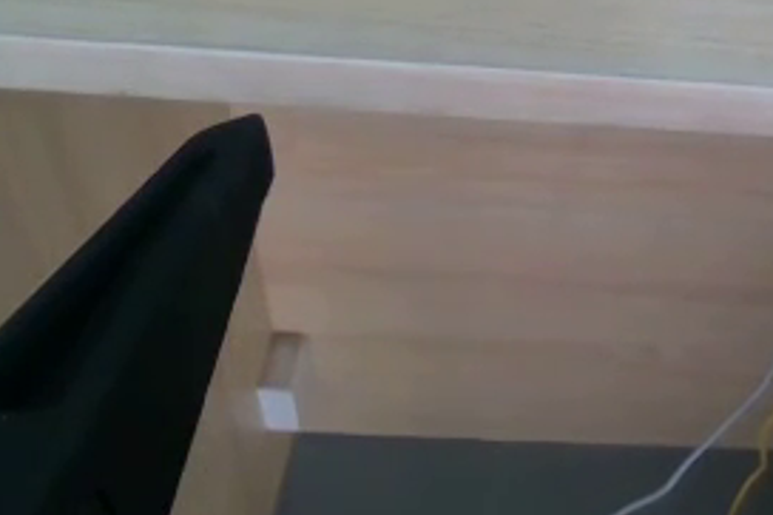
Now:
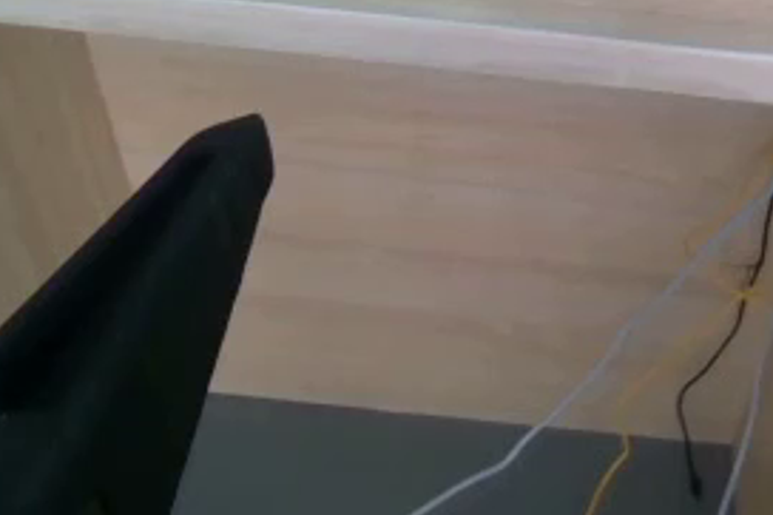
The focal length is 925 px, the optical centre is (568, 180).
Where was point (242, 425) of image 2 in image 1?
[355, 469]
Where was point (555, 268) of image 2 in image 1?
[695, 291]
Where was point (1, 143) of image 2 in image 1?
hidden
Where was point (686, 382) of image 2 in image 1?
out of view
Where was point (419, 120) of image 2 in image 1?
[573, 152]
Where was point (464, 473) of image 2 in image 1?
[590, 501]
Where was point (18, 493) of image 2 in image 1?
on the gripper
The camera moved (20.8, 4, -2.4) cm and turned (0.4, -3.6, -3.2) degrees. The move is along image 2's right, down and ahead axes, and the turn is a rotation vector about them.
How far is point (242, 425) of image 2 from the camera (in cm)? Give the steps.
Same point in image 1: (355, 469)
Lens distortion: small
Without the rotation = (355, 469) rotated by (-0.4, 3.6, 3.2) degrees = (399, 462)
Disparity in x = 399 - 242 = 157 px
Pixels from centre = 399 - 568 = -169 px
Depth = (focal length * move right - pixels from centre * move ahead) / disparity = (925 * 20.8 - (-169) * (-2.4)) / 157 = (19240 - 405.6) / 157 = 18834.4 / 157 = 120.0 cm
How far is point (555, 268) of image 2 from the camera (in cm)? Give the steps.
Same point in image 1: (695, 291)
Lens distortion: small
Without the rotation = (695, 291) rotated by (-0.4, 3.6, 3.2) degrees = (748, 307)
Disparity in x = 748 - 555 = 193 px
Pixels from centre = 748 - 568 = 180 px
Depth = (focal length * move right - pixels from centre * move ahead) / disparity = (925 * 20.8 - 180 * (-2.4)) / 193 = (19240 - (-432)) / 193 = 19672 / 193 = 101.9 cm
